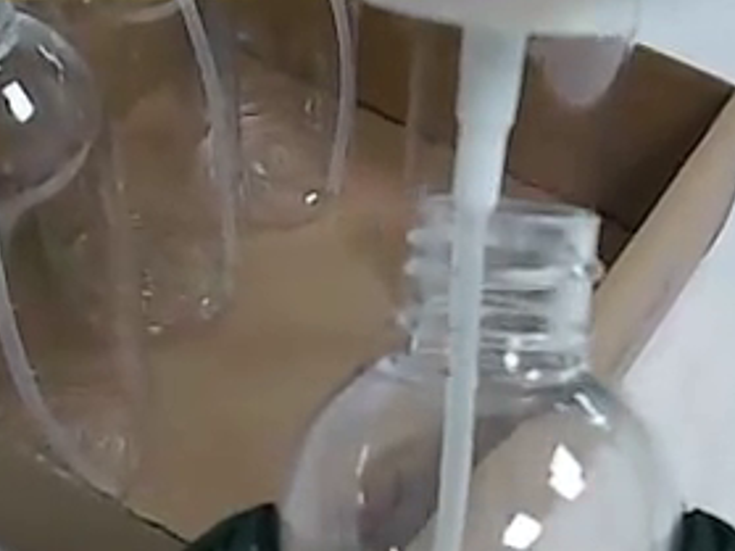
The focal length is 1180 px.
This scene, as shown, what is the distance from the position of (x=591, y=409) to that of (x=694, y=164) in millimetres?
126

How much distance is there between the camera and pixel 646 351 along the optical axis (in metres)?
0.272

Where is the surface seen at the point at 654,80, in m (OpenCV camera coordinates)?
(0.063, -0.043, 0.260)

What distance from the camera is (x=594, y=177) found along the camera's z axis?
0.290 m

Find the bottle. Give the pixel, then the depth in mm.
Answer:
[478,515], 119 mm

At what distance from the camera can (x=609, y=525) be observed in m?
0.120

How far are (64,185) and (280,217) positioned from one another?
111mm

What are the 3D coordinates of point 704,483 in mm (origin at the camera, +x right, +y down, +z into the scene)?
(72, 44, 247)

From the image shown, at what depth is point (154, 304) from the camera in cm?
27.9

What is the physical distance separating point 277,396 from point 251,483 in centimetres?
2.3

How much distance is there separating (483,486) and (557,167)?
0.619 feet

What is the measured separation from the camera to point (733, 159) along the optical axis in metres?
0.251

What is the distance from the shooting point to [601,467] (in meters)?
0.120

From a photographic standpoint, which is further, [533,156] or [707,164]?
[533,156]

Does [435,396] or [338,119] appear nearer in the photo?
[435,396]

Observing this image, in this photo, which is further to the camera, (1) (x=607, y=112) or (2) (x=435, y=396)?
(1) (x=607, y=112)

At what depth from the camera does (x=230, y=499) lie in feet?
0.800

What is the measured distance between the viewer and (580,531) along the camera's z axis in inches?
4.70
